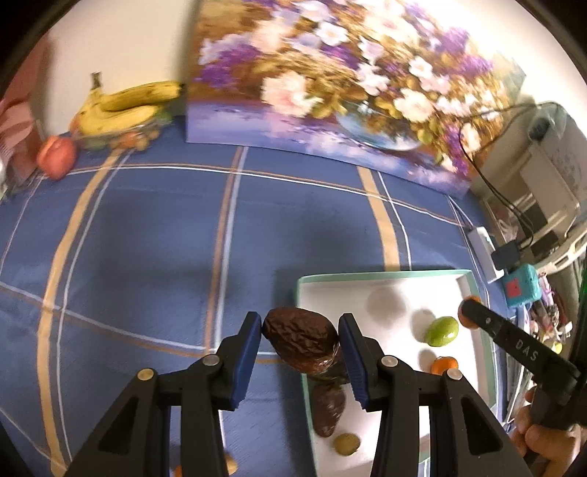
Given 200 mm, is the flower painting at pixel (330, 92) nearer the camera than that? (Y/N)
N
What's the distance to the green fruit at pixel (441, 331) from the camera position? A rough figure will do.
Approx. 215 mm
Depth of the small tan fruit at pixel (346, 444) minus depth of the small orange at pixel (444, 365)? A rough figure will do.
Approx. -50 mm
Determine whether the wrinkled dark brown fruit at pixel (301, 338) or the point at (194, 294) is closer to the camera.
The wrinkled dark brown fruit at pixel (301, 338)
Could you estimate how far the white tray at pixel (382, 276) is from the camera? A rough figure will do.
Approx. 240 mm
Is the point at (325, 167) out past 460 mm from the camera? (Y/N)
N
